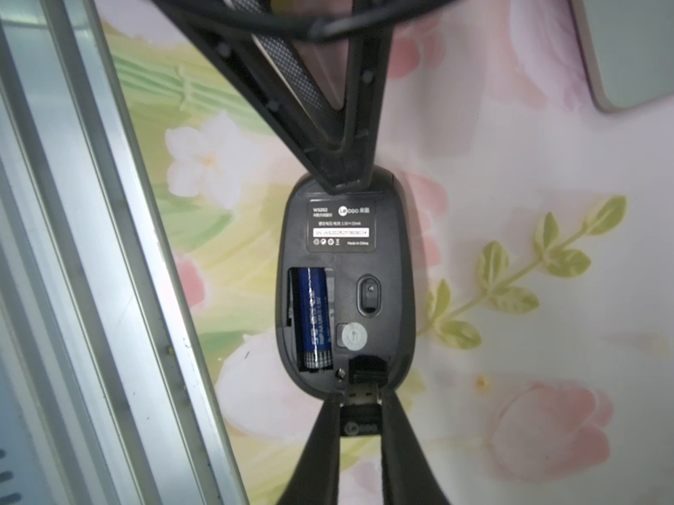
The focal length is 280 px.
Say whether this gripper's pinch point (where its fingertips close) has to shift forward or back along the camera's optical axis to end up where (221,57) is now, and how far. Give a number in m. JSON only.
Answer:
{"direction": "back", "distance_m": 0.025}

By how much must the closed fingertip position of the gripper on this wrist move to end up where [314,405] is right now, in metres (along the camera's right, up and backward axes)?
(-0.020, -0.027, -0.056)

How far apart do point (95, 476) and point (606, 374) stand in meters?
0.274

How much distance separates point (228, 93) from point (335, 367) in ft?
0.425

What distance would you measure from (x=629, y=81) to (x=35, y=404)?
32.7 cm

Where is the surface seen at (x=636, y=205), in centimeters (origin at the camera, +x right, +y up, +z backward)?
(15.7, 2.3, -13.5)

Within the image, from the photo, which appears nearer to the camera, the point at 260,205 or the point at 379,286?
the point at 379,286

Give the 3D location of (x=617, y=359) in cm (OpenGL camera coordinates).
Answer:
(15.3, -5.4, -14.3)

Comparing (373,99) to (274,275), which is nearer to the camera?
(373,99)

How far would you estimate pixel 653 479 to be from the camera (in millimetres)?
148

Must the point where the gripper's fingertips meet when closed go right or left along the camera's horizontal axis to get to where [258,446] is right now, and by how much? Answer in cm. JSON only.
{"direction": "left", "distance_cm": 4.9}

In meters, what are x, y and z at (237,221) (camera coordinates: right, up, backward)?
(-0.049, 0.015, -0.146)

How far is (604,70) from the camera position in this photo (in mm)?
124

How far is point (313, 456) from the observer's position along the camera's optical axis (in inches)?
2.71

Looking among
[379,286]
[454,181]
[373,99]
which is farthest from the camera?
[454,181]

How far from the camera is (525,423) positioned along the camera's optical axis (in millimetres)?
148

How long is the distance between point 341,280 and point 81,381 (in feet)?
0.476

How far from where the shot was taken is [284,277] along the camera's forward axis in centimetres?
12.1

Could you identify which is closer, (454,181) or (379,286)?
(379,286)

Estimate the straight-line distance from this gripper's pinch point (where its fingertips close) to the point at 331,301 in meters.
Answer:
0.038

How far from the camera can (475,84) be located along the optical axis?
0.441 ft

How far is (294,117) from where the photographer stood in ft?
0.279

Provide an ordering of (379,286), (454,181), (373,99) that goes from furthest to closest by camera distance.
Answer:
(454,181) > (379,286) > (373,99)

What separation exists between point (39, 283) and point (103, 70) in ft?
0.335

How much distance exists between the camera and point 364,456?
0.153m

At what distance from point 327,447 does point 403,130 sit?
0.127 m

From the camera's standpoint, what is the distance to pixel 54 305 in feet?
0.499
